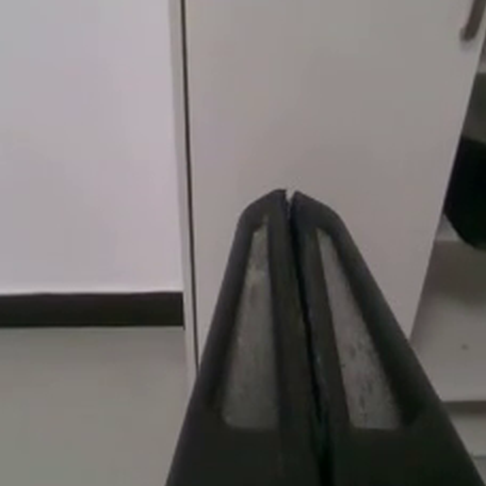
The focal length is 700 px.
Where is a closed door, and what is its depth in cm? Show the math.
Pixel: (331, 67)
Endpoints: (186, 104), (467, 104)
Apparent span = 467 − 186 = 281 px
Actual span ≈ 27.2 cm
Distance from the camera = focal length × actual span ÷ apparent span = 700 × 27.2 ÷ 281 = 67.8 cm
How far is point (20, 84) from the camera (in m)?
0.979
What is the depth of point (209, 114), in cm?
66.6
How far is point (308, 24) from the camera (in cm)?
61.4
